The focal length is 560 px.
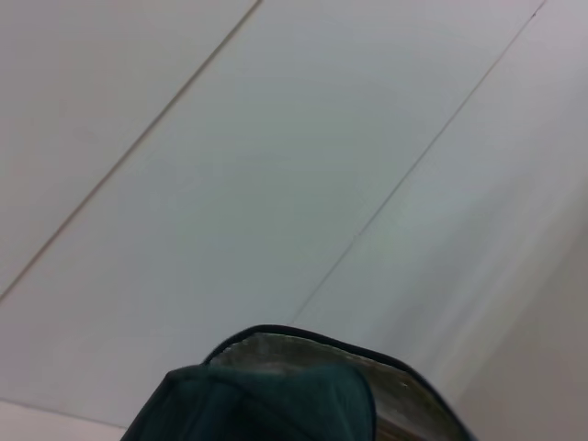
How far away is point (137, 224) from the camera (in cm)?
46.6

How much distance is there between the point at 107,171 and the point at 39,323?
138mm

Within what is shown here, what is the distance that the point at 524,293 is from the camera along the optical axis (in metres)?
1.409

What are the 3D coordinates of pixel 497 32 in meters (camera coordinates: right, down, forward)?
(0.265, -0.241, 0.716)

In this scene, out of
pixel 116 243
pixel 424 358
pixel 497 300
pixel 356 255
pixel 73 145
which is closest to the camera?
pixel 73 145

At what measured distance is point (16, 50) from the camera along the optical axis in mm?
342

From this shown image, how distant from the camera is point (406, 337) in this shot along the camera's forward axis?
1001 millimetres

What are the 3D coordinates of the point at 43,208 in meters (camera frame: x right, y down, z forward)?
(-0.174, -0.011, 0.402)

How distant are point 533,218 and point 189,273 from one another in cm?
87.1

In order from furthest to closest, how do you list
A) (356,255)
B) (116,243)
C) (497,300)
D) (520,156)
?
(497,300), (520,156), (356,255), (116,243)

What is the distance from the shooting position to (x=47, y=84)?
36.3 centimetres

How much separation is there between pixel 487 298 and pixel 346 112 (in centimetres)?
78.3

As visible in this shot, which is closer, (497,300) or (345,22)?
(345,22)

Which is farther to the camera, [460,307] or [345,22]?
[460,307]

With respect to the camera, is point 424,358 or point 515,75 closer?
point 515,75

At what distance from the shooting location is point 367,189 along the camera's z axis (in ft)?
2.235

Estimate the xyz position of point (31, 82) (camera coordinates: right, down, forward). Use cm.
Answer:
(-16.2, -8.9, 35.7)

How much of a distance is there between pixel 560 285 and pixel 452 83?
103.6 cm

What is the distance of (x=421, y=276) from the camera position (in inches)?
36.12

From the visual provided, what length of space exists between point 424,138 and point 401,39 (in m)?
0.162

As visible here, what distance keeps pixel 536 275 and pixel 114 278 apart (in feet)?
3.918

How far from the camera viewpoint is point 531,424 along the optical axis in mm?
1427

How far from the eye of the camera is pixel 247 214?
551 mm
